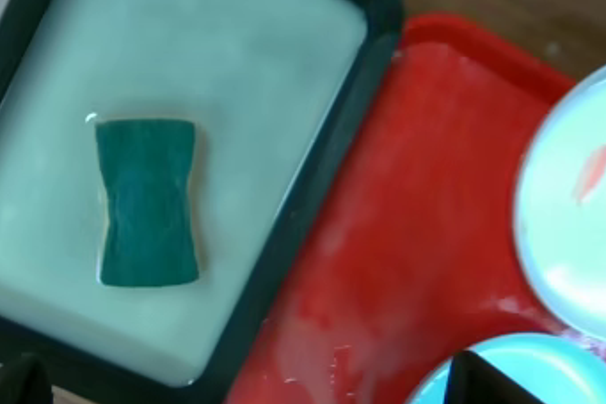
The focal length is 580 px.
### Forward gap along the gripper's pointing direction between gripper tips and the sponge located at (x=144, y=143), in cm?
Something like 20.8 cm.

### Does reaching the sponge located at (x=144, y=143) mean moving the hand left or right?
For the sponge located at (x=144, y=143), it's left.

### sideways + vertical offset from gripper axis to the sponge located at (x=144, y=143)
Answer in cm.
It's 5.5 cm left and 4.4 cm down in the gripper's frame.

